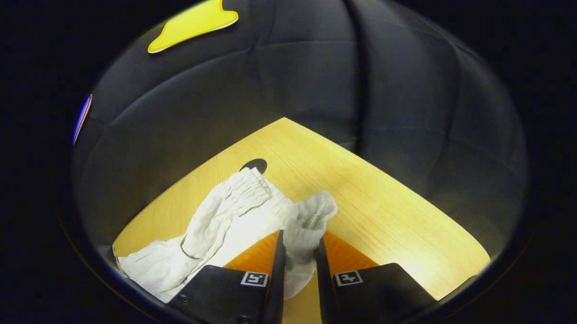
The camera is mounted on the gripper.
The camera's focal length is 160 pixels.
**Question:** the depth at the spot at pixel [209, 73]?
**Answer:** It's about 201 mm away.

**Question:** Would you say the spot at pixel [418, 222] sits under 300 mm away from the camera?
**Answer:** yes

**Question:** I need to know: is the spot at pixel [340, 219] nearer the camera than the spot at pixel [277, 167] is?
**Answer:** yes

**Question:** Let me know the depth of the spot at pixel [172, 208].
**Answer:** Somewhere near 262 mm.

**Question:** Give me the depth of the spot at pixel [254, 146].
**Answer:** I'd say 320 mm.

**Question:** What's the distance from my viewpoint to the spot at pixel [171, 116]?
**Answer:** 214 mm or so.

